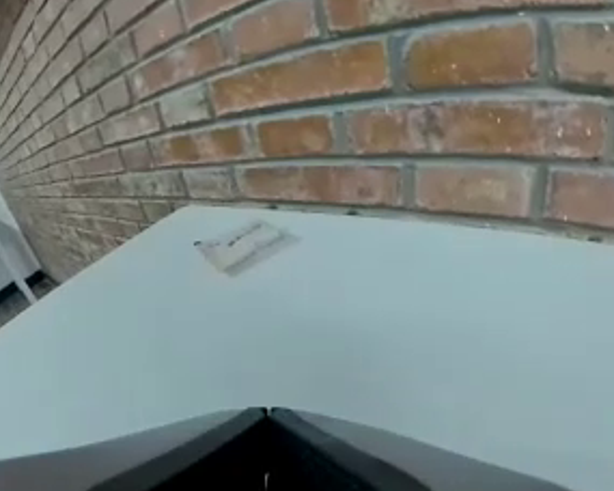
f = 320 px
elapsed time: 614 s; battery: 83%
Query: I'd like the distance from the camera to pixel column 533, row 399. Reply in plain English.
Result: The camera is 0.149 metres from pixel column 533, row 399.
Query: Pixel column 261, row 175 is how far from the camera? Reply in plain English.
Result: Depth: 0.402 metres.
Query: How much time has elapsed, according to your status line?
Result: 614 s
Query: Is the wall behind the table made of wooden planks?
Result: No, it's made of bricks.
Query: The pale packet located at column 240, row 244 — depth? Reply in plain English.
Result: 0.338 metres from the camera.
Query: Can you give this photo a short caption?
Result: A small packet lies on a table beside a brick wall.
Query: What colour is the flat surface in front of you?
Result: White
